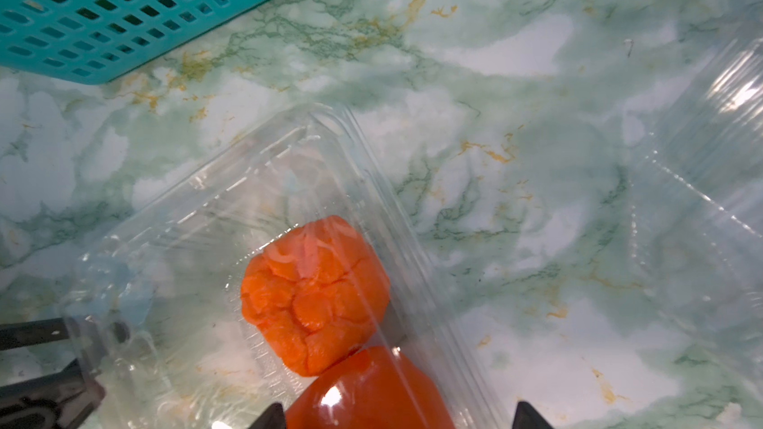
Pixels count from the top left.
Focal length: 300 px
The real width of the orange @ [316, 284] is roughly 0.06 m.
In this photo, of the orange @ [316, 284] and the container @ [190, 372], the one closer to the camera is the orange.
